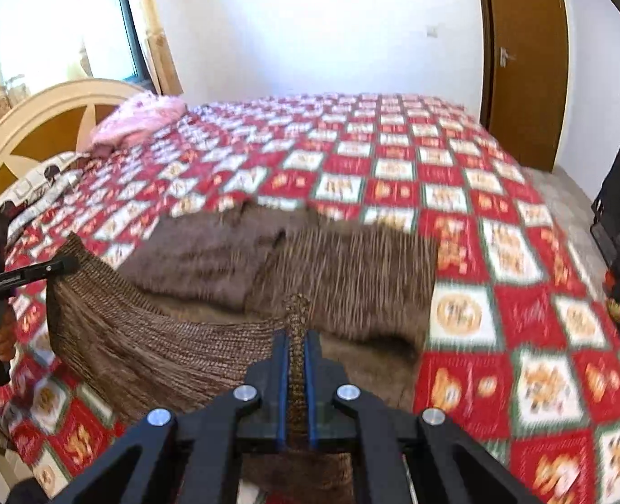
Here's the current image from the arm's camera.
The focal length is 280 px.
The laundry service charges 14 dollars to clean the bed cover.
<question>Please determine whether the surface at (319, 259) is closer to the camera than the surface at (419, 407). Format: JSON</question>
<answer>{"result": false}</answer>
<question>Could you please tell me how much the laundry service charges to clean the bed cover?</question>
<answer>The laundry service charges 14 dollars.</answer>
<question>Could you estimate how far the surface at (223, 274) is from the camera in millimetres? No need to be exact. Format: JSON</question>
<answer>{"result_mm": 329}</answer>
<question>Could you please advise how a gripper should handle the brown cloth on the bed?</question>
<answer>Grip it gently by an edge and move slowly so that the fabric doesn't snag or stretch.</answer>
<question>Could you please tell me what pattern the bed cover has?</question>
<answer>Red and white pictorial squares</answer>
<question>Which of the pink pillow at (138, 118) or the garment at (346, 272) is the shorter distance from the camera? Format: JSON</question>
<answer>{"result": "garment"}</answer>
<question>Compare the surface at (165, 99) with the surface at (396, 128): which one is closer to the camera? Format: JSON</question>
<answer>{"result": "surface at (396, 128)"}</answer>
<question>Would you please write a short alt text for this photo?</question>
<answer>A dark gripper reaches over brown fabric lying on a patterned bed.</answer>
